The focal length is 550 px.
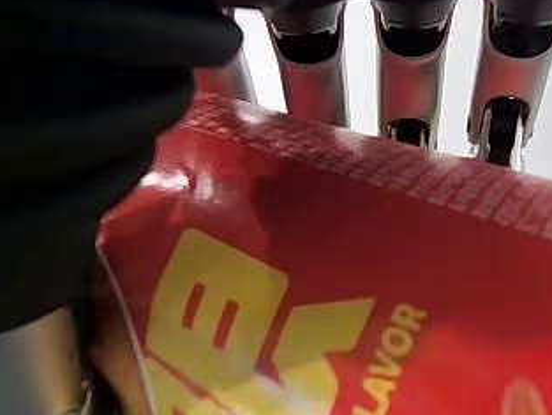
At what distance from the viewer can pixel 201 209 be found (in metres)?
0.098

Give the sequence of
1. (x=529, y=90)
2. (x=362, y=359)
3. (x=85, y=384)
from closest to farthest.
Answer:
(x=362, y=359) < (x=85, y=384) < (x=529, y=90)

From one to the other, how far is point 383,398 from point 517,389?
0.058 ft

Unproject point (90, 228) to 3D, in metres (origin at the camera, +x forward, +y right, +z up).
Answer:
(0.077, -0.024, -0.003)

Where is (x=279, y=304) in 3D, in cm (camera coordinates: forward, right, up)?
(8.3, 0.1, -1.5)

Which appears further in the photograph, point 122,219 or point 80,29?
point 122,219

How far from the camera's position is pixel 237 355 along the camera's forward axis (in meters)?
0.084

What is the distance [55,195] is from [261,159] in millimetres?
41

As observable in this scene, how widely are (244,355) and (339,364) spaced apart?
1.5 cm

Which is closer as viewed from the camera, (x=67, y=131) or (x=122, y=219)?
(x=67, y=131)

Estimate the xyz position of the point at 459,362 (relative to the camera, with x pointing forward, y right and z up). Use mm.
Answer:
(70, 24, -21)

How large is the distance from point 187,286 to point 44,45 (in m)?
0.046

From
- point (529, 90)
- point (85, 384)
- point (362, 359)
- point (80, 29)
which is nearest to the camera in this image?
point (80, 29)

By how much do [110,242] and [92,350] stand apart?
0.018m

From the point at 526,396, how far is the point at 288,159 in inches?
2.18

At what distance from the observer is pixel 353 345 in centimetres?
7.7

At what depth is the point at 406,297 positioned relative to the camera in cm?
7.6

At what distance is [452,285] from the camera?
7.5 centimetres

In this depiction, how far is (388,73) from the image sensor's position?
0.136 m

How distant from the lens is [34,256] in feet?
0.239

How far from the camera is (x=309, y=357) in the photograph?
0.259ft

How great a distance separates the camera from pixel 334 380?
7.7 cm

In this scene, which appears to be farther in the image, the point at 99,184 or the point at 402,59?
the point at 402,59
